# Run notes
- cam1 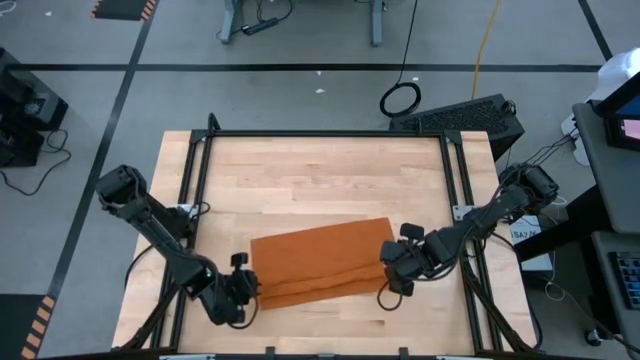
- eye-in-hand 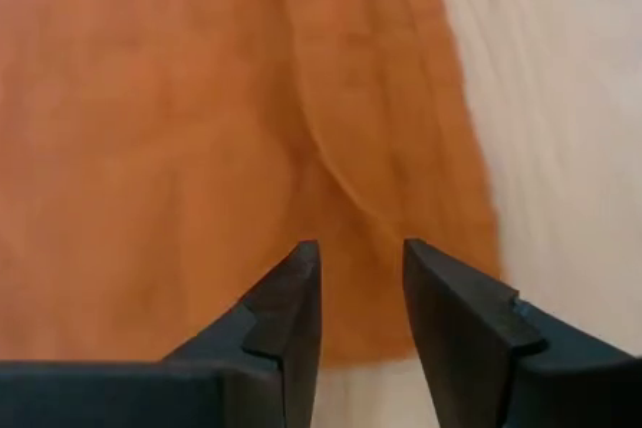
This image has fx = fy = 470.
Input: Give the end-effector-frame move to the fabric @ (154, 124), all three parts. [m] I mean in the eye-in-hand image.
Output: left 0.071, up 0.017, forward 0.076
